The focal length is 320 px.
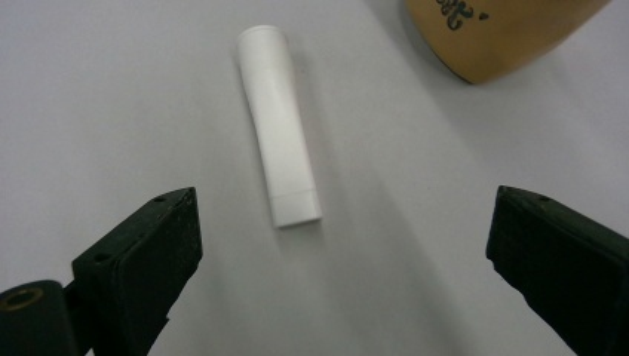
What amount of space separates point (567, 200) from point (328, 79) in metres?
0.13

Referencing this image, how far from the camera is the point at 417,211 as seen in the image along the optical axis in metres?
0.15

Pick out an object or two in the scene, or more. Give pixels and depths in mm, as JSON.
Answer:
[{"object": "tube", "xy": [278, 165], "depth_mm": 143}]

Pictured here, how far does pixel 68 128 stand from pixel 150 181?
50 millimetres

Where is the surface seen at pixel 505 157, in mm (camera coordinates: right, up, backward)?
(92, 9, -154)

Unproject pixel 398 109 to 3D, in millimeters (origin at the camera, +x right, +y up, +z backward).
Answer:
(42, 34, -159)

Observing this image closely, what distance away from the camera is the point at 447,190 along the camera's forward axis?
15.0cm

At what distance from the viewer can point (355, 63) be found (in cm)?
16.5

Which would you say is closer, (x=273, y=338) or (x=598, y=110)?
(x=273, y=338)

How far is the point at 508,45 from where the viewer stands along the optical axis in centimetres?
13.1

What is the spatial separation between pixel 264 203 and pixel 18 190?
0.11 meters

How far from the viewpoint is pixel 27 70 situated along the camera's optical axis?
160 millimetres

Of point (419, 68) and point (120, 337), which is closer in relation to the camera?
point (120, 337)

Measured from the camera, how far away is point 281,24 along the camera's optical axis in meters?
0.17

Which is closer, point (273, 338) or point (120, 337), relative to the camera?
point (120, 337)

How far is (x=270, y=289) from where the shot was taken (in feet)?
0.45

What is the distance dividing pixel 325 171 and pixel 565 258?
0.320 feet

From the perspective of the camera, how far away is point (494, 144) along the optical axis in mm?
156
